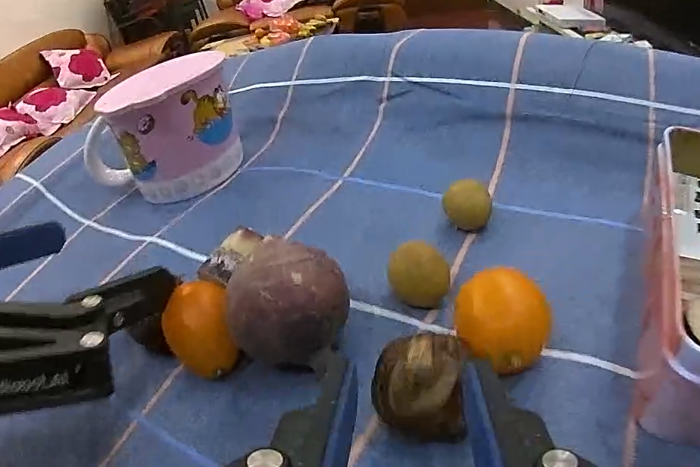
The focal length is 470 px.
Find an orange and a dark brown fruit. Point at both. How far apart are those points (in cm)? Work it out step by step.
Orange: pixel (504, 317), depth ≈ 15.6 cm
Dark brown fruit: pixel (289, 296), depth ≈ 14.9 cm
Gap in the image plane ≈ 7.2 cm
Depth gap = 15.6 - 14.9 = 0.7 cm
Distance = √(gap in the image plane² + depth gap²) = √(7.2² + 0.7²) = 7.2 cm
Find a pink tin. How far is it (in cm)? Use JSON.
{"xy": [697, 395], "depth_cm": 11.6}
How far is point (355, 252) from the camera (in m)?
0.230
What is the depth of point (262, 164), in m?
0.318
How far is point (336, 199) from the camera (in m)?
0.267
